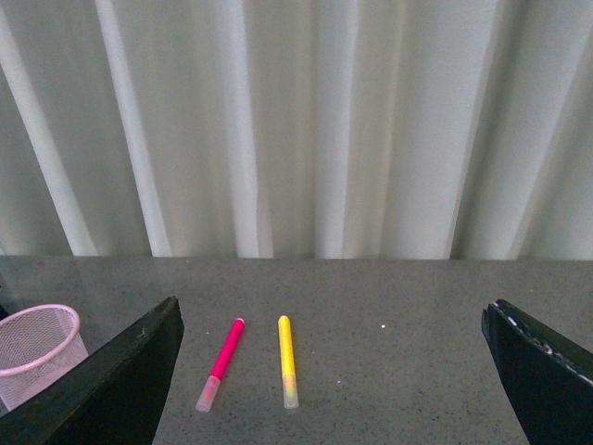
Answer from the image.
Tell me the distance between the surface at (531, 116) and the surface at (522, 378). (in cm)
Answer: 55.9 cm
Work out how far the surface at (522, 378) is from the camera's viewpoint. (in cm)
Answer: 8.4 cm
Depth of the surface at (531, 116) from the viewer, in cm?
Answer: 52.4 cm
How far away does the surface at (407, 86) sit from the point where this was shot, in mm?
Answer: 530 mm
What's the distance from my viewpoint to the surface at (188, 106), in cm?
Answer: 55.4 cm
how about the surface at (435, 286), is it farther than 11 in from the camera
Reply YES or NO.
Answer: YES
